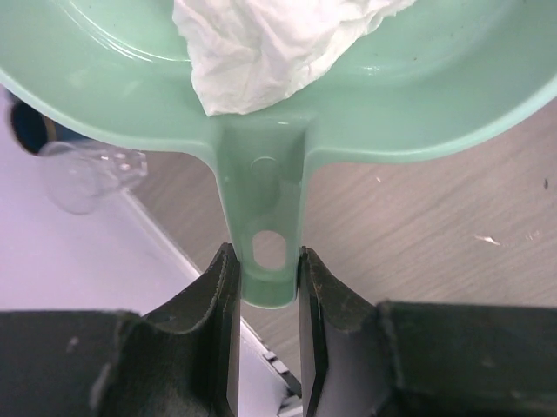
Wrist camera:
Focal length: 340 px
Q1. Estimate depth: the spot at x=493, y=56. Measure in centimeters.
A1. Around 8.7 cm.

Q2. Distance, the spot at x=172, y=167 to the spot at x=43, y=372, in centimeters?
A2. Around 42.0 cm.

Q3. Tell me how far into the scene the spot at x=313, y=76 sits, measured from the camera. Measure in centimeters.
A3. Around 9.9 cm.

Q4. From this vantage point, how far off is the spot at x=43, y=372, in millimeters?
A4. Around 30 mm.

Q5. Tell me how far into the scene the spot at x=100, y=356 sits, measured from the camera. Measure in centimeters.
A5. Around 3.1 cm.

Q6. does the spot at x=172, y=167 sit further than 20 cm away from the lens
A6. Yes.

